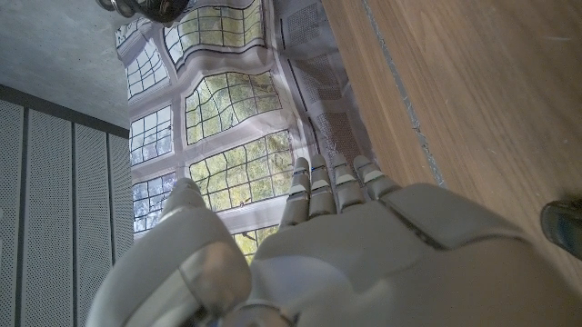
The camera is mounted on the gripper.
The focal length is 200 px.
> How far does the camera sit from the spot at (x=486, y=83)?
17 centimetres
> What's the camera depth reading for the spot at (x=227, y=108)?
61 centimetres
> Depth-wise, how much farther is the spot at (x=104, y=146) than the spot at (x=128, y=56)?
56 centimetres
